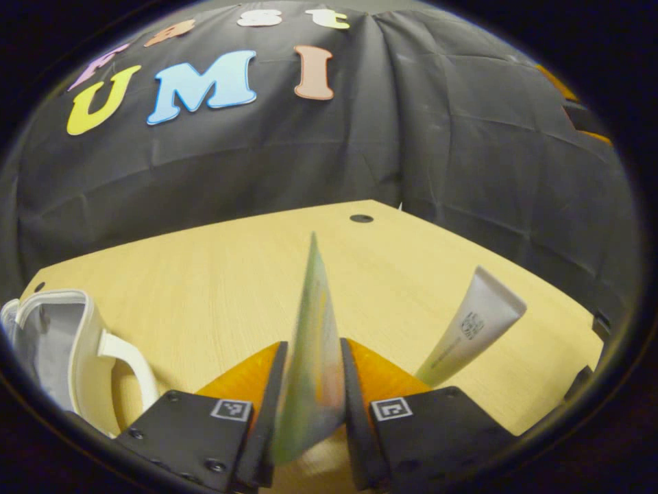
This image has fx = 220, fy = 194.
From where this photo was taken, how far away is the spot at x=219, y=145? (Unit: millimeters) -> 593 millimeters.
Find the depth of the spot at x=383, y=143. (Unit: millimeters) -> 850 millimeters.
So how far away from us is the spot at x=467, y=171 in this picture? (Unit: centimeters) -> 68.1 centimeters.
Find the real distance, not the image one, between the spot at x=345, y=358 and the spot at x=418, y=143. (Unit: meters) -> 0.992 meters.
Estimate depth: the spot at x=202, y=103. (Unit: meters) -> 0.493 meters.
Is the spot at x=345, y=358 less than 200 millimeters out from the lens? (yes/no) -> Yes.
